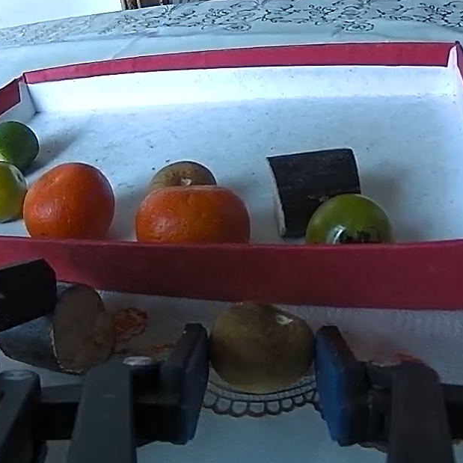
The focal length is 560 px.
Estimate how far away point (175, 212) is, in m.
0.207
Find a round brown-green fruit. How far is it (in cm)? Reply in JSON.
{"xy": [349, 218], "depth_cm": 19.5}
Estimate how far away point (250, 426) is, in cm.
16.3
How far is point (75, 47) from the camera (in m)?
0.567
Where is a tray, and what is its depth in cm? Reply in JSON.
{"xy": [403, 104], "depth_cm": 32.7}
